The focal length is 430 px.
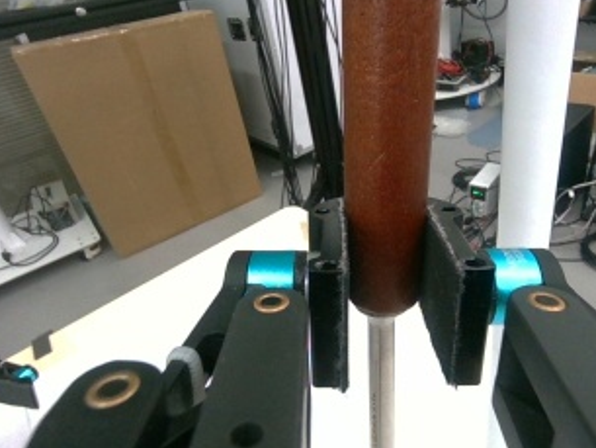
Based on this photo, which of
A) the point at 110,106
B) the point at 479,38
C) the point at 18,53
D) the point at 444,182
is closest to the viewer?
the point at 18,53

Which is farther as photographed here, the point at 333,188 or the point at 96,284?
the point at 96,284

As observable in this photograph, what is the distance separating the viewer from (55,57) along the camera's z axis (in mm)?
1594

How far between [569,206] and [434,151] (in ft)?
3.132

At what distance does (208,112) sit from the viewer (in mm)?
1951

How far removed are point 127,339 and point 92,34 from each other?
58.75 inches

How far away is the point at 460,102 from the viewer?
287.3cm

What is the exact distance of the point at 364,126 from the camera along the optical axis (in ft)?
0.280

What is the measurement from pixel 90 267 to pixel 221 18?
1397 millimetres

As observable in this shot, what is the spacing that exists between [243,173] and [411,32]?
83.43 inches

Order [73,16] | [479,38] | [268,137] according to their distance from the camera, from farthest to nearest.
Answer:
[479,38], [268,137], [73,16]

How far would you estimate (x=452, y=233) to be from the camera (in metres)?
0.085

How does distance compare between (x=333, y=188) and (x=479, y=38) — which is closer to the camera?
(x=333, y=188)

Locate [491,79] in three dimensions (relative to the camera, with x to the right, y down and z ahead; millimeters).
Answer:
(1329, -995, 2785)

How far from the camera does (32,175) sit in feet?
7.709

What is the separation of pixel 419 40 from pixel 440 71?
9.880 ft

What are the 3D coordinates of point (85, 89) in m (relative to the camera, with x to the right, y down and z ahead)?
(-0.802, -0.512, 1.677)

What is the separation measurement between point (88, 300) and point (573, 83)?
2514 mm

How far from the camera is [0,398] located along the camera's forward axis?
34.9 centimetres

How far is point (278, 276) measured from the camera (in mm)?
82

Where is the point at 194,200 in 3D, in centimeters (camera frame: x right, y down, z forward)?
(-48.8, -11.3, 208.2)

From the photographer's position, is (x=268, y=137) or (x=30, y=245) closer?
(x=30, y=245)

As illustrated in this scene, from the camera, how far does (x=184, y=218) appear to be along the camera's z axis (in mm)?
2088
